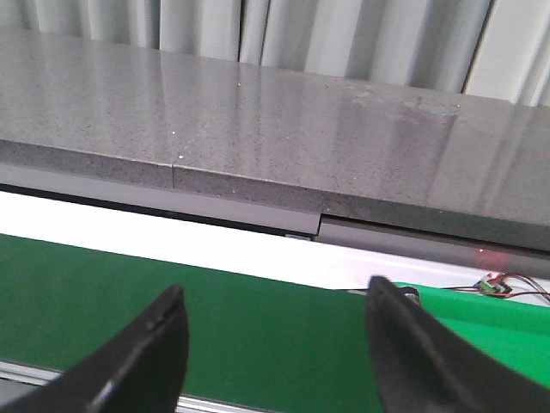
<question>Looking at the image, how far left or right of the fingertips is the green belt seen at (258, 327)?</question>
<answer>Left 1.6 centimeters</answer>
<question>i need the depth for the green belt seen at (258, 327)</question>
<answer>39.6 centimeters</answer>
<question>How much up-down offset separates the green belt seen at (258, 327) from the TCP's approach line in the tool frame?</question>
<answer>Down 18.2 centimeters</answer>
